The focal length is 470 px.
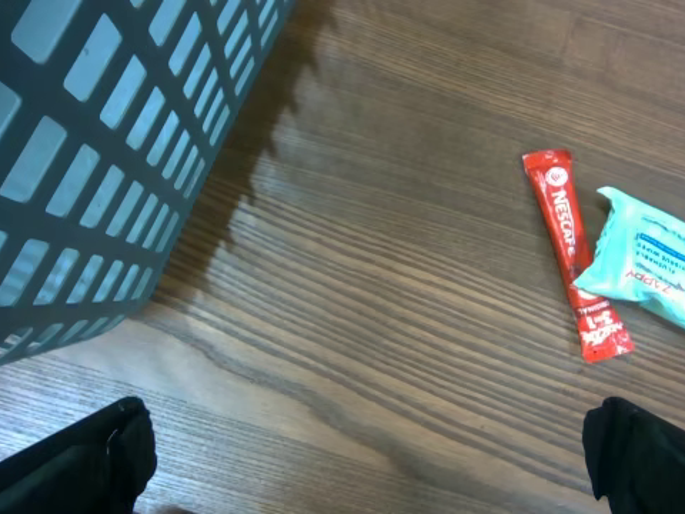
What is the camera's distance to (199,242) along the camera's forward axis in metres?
0.329

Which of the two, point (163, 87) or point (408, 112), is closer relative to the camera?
point (163, 87)

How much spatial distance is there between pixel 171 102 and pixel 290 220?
128mm

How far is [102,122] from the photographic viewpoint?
0.174 metres

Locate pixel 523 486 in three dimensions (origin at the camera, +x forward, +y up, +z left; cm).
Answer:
(30.2, -15.5, -12.2)

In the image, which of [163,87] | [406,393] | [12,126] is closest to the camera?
[12,126]

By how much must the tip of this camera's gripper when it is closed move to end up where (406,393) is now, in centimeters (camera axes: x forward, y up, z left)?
(21.8, -5.9, -3.7)

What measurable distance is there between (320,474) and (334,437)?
2.5 cm

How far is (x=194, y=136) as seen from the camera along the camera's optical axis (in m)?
0.268

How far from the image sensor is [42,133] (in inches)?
5.80

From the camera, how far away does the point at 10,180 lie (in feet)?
0.474

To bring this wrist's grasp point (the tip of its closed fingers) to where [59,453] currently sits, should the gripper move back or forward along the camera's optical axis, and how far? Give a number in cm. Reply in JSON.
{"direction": "back", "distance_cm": 2.2}

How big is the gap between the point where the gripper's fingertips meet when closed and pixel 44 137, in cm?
13.3

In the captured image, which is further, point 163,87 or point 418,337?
point 418,337

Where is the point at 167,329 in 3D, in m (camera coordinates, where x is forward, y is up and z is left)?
(0.321, -0.049, 0.117)

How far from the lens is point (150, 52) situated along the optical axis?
18.2 cm

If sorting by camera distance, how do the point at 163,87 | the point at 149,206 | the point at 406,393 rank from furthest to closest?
the point at 406,393 → the point at 149,206 → the point at 163,87

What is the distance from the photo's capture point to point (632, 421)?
80mm

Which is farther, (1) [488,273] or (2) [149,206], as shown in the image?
(1) [488,273]

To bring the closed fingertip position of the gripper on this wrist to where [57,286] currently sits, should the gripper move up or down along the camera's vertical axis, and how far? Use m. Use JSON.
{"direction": "up", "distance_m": 0.022}

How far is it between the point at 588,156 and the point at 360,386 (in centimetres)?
23.8

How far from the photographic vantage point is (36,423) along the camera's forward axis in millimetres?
315

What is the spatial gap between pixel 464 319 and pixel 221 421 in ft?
0.583

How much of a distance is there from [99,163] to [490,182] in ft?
0.820

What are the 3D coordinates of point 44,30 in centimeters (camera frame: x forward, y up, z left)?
(13.0, 6.1, 8.0)

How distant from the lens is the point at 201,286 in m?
0.325

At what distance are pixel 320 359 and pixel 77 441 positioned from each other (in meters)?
0.245
